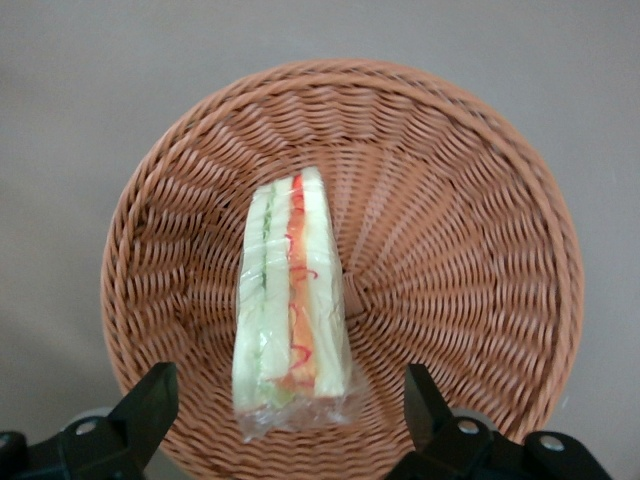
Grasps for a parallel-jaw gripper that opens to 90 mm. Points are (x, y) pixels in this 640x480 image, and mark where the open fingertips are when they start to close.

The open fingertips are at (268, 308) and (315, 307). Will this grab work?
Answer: No

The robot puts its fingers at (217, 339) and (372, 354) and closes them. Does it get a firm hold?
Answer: Yes

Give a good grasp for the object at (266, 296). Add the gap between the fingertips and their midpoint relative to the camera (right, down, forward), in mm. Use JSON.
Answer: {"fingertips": [[225, 308], [359, 306]], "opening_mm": 69, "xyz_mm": [-16, 32, 200]}

